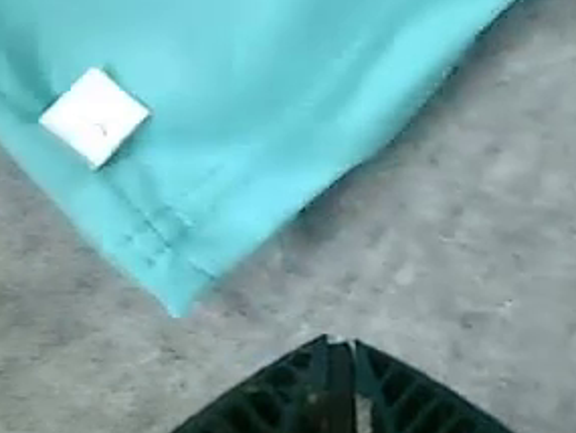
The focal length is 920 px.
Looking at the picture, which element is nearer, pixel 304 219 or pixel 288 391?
pixel 288 391

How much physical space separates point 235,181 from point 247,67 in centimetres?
2.6

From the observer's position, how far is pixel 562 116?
8.05 inches

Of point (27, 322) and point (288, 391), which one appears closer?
point (288, 391)

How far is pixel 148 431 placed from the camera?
0.241 m

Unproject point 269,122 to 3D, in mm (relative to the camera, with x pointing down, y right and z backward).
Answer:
(-21, -4, -210)

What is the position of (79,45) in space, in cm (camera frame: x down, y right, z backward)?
(-3.7, -4.4, -20.8)

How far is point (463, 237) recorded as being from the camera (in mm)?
217

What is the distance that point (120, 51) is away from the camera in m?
0.207

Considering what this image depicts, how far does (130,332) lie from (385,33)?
0.095 meters

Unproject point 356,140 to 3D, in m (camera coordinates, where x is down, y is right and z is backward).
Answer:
(-0.017, 0.015, -0.207)

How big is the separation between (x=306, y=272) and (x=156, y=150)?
0.045 metres

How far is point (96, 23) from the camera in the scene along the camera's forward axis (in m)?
0.206

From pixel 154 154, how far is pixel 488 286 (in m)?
0.085

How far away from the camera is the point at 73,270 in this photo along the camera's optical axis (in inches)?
8.90

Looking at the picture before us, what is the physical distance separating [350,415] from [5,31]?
4.98 inches

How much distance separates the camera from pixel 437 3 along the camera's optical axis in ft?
0.648

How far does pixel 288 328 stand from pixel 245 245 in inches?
0.98

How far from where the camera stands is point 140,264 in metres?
0.222

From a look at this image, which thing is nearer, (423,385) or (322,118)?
(423,385)

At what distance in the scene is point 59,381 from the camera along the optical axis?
23.7cm
